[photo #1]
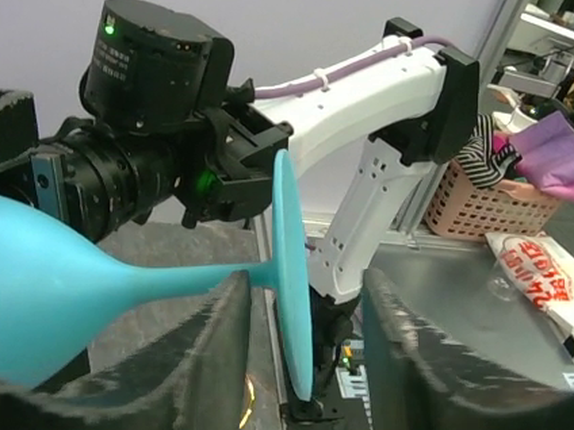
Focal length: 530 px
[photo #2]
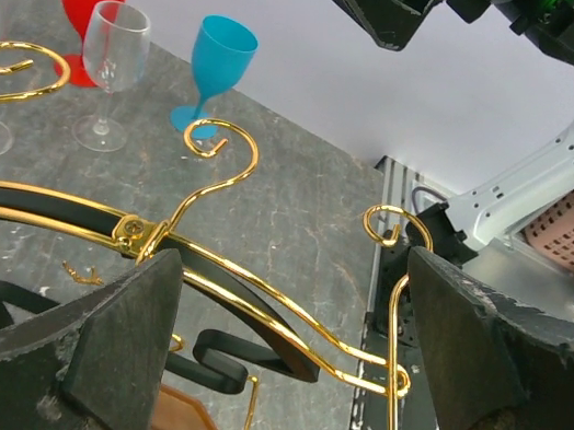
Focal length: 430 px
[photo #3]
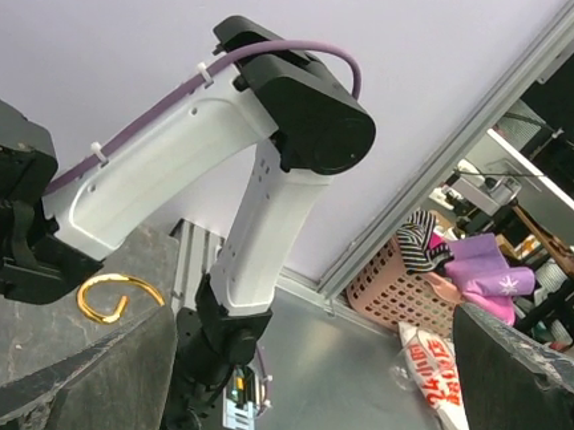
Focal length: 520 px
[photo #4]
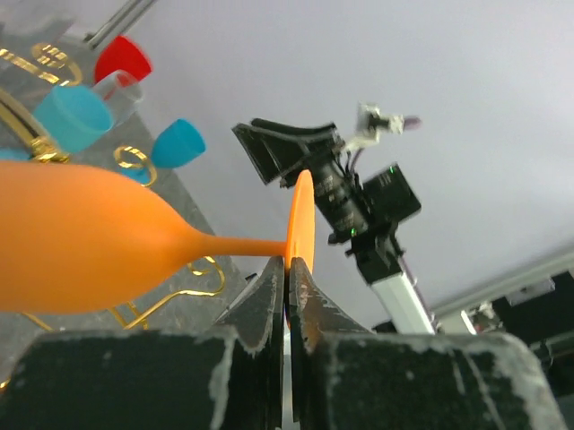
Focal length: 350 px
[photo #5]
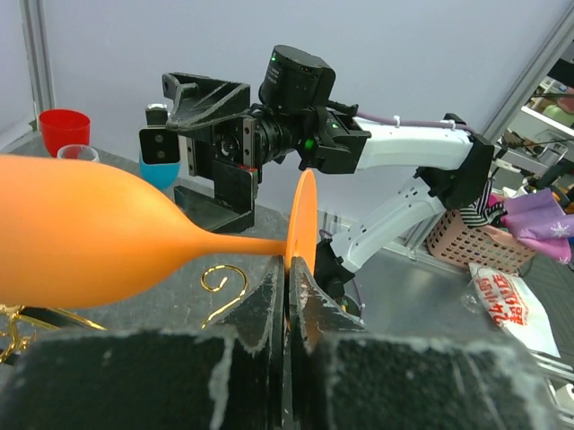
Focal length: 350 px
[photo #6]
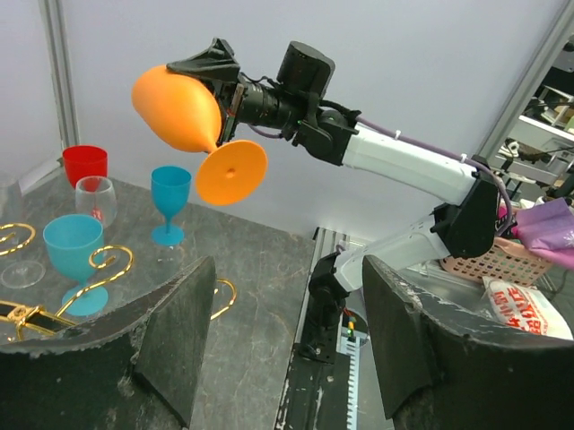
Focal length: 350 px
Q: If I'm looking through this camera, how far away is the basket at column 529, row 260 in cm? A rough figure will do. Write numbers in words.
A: eighty-five centimetres
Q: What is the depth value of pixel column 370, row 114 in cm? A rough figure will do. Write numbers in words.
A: seventy-nine centimetres
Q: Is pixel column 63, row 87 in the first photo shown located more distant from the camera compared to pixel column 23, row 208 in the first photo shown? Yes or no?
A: yes
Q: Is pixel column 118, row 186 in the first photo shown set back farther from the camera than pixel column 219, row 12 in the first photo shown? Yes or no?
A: no
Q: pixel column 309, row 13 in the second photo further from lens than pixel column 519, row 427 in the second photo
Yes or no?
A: yes
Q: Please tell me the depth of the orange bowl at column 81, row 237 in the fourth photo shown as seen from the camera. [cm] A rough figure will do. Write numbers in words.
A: fourteen centimetres
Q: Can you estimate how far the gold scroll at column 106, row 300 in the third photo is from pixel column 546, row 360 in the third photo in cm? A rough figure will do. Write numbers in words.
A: sixty-three centimetres
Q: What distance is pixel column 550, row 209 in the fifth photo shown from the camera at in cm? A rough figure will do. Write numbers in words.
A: ninety-three centimetres
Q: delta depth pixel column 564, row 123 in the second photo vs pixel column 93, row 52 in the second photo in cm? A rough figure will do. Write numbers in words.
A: twenty-seven centimetres
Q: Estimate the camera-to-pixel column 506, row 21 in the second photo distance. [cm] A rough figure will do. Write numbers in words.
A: sixty-five centimetres
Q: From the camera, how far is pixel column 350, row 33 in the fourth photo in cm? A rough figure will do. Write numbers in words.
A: seventy-seven centimetres
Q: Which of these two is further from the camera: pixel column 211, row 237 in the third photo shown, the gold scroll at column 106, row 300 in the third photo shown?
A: pixel column 211, row 237 in the third photo shown
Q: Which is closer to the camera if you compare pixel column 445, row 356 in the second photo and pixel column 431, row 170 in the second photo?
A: pixel column 445, row 356 in the second photo
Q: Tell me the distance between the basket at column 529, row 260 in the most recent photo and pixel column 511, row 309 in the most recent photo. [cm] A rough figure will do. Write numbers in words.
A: thirteen centimetres
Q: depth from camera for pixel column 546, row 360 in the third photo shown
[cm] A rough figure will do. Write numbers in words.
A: nine centimetres
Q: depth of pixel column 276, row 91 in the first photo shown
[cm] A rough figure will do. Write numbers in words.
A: thirty-eight centimetres
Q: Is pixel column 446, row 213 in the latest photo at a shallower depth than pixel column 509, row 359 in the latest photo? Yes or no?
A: no
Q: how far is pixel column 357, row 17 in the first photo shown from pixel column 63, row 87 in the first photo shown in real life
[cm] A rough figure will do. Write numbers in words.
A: forty-four centimetres
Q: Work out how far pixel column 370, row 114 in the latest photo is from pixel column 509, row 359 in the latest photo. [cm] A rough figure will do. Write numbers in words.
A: eighty centimetres
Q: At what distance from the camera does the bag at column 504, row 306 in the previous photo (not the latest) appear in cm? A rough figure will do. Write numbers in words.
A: eighty-three centimetres
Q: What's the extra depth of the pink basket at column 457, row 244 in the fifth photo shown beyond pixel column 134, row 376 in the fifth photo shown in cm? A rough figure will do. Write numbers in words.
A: eighty-eight centimetres
